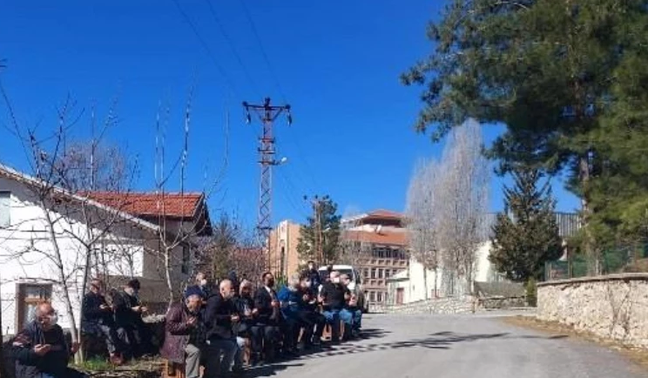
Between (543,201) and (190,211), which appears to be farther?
(543,201)

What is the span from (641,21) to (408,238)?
51371 millimetres

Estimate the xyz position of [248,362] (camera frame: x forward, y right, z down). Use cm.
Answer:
(1378, -133, 306)

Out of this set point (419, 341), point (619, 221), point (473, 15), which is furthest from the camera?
point (473, 15)

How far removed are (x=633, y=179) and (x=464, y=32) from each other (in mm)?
7300

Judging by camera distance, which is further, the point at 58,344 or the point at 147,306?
the point at 147,306

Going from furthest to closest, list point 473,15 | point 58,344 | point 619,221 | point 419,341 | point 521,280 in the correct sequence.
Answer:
point 521,280
point 473,15
point 619,221
point 419,341
point 58,344

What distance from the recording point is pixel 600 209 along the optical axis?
71.8 ft

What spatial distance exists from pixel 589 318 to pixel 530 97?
6.72 m

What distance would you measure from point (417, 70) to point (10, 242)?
1372cm

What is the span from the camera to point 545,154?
24871 millimetres

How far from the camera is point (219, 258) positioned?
25.3m

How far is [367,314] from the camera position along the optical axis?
110 feet

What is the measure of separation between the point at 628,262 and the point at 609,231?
2.52 metres

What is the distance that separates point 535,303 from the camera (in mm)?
37936

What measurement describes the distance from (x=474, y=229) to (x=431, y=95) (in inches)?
1269

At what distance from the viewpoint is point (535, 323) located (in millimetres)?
23606

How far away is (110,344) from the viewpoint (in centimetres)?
1279

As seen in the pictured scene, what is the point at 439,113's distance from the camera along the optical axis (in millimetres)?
24843

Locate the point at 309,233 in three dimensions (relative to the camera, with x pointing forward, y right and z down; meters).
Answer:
(64.81, -1.21, 3.68)

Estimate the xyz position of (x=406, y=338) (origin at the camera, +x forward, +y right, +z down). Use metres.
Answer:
(18.46, 1.89, 3.47)

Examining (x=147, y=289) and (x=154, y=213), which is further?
(x=147, y=289)

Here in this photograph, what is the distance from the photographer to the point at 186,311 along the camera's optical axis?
36.4 feet
